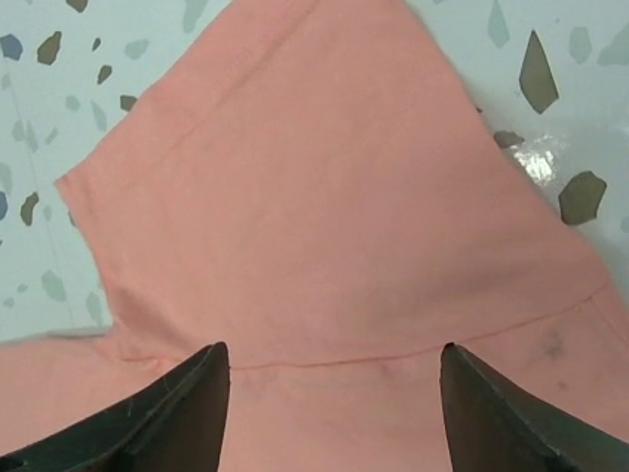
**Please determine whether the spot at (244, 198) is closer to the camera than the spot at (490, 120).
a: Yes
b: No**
b

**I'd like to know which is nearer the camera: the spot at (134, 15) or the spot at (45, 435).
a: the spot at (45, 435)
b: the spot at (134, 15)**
b

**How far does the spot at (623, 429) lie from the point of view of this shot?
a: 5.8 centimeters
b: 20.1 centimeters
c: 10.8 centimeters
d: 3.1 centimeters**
b

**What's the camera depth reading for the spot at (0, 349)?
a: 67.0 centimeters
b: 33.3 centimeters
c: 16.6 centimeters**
b

